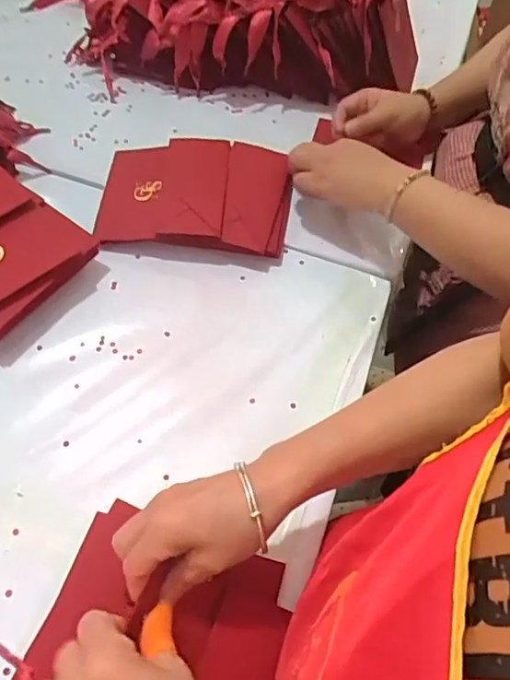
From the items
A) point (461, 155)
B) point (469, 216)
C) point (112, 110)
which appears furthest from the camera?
point (112, 110)

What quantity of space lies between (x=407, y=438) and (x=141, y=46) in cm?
61.9

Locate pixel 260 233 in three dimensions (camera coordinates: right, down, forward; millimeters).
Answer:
(5, -112, 565)

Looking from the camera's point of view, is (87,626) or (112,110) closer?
(87,626)

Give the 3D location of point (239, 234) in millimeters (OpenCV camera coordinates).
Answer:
(-16, -110, 556)

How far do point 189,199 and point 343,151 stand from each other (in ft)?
0.549

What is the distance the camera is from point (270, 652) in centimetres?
36.9

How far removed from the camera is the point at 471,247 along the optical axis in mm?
477

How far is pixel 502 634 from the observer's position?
155mm

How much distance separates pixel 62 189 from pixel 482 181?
47.6cm

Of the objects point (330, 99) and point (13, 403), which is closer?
point (13, 403)

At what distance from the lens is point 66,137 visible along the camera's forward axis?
652 mm

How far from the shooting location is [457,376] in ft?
1.124

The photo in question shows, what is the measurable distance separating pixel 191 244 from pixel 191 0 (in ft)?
0.996

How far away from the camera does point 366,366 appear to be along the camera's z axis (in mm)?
519

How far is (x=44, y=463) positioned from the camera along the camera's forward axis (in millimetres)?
456

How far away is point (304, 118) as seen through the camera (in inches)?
27.80

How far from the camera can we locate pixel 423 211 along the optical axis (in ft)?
1.590

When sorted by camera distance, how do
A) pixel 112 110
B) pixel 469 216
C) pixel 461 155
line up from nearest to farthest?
pixel 469 216
pixel 461 155
pixel 112 110

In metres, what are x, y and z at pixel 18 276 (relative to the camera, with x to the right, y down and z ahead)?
(-0.219, -0.058, 0.495)

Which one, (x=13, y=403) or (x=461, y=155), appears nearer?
(x=13, y=403)

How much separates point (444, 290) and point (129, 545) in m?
0.464

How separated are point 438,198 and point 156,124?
1.223 ft
